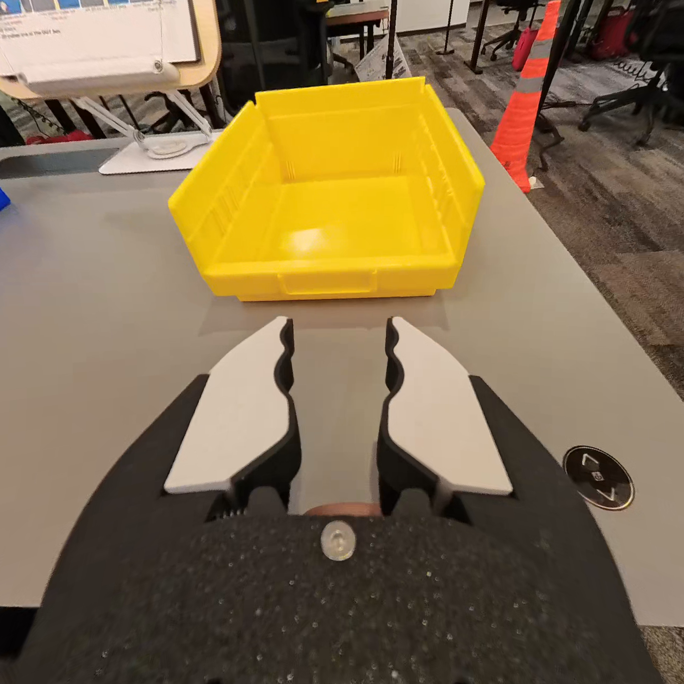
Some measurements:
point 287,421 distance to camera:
7.6 centimeters
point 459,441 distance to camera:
7.1 centimeters
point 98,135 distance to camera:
233.6 centimeters
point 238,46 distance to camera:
133.9 centimeters
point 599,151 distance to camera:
185.2 centimeters
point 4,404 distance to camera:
23.0 centimeters
